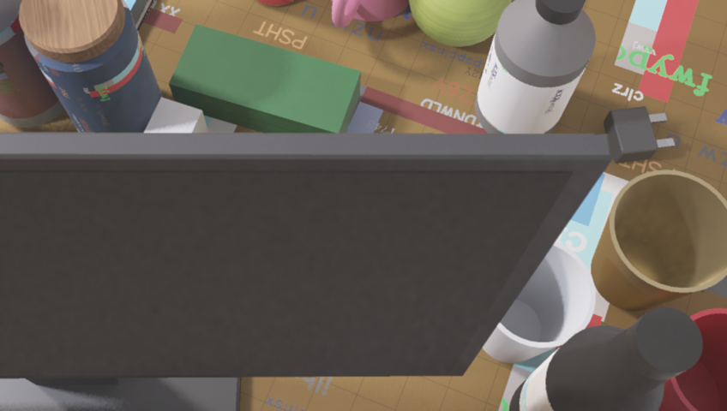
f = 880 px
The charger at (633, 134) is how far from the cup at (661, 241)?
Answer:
~3.4 in
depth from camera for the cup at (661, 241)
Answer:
~25.2 in
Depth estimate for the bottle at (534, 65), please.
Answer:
~22.9 in
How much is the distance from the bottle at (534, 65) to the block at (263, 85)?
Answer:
~8.0 in
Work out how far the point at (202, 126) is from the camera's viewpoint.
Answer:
~26.1 in
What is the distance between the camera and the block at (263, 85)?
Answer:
~25.8 in
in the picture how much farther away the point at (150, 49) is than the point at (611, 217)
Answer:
~5.6 in
